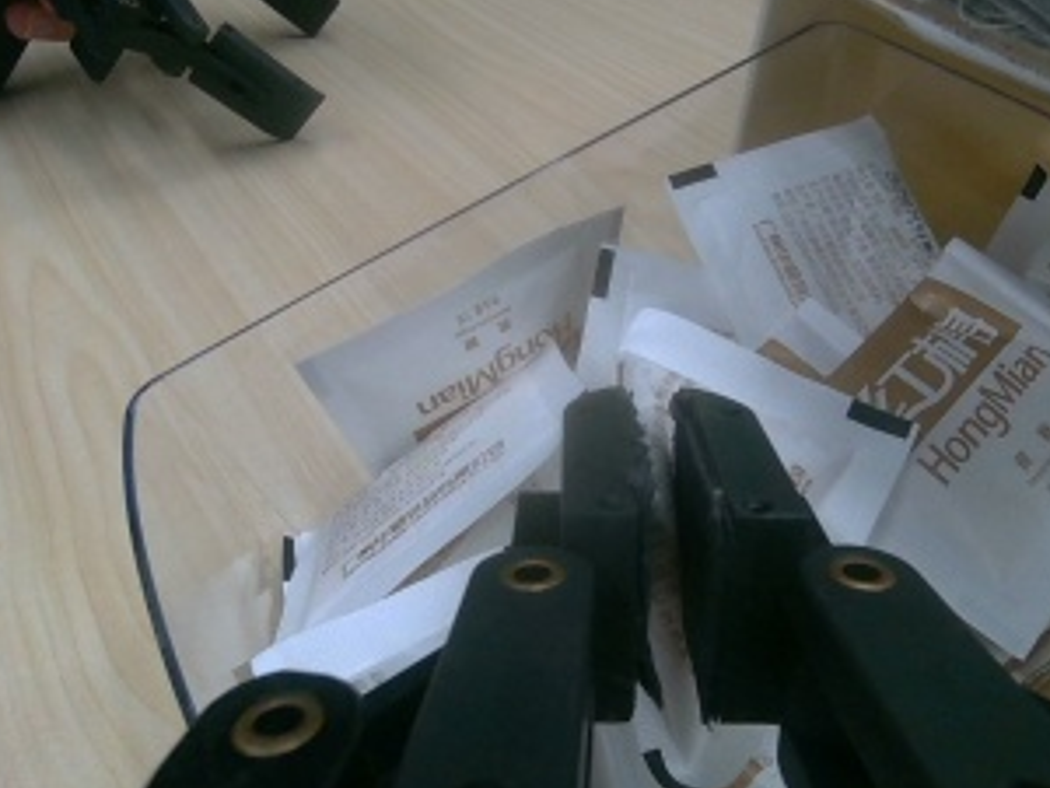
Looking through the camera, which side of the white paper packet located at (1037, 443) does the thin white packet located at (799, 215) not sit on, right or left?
right
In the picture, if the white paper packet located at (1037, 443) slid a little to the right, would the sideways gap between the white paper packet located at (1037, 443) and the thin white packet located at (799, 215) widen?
yes
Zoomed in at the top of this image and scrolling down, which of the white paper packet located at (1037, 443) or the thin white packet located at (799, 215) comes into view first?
the thin white packet
